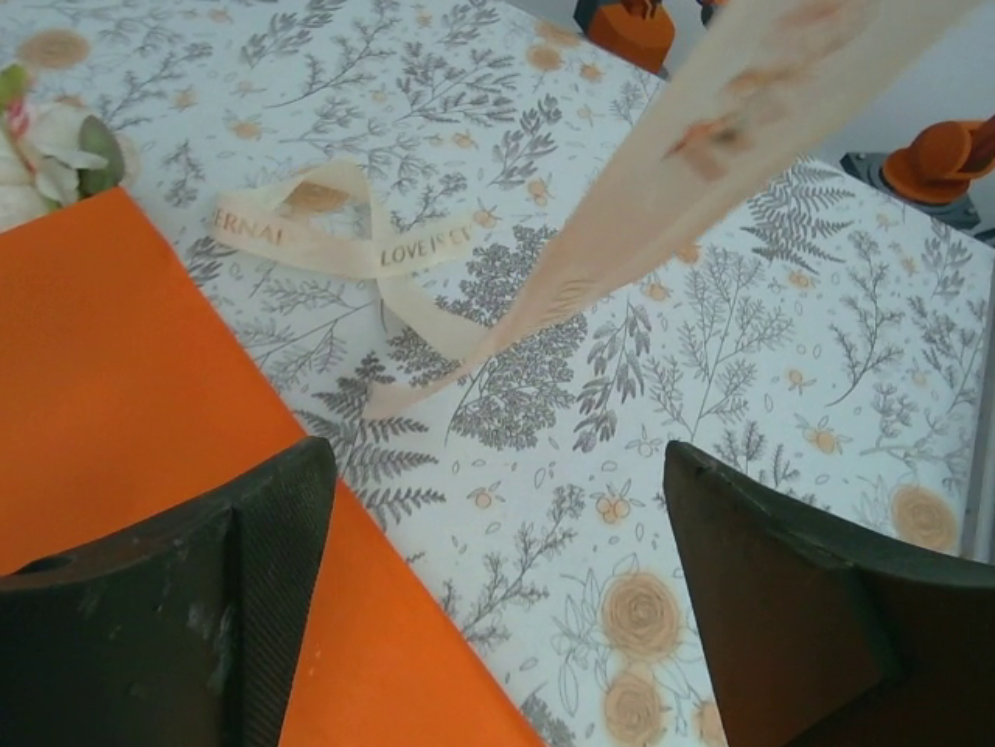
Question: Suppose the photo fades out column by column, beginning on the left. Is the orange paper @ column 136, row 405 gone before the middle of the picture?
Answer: Yes

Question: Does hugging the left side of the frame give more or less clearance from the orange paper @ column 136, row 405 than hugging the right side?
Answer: Less

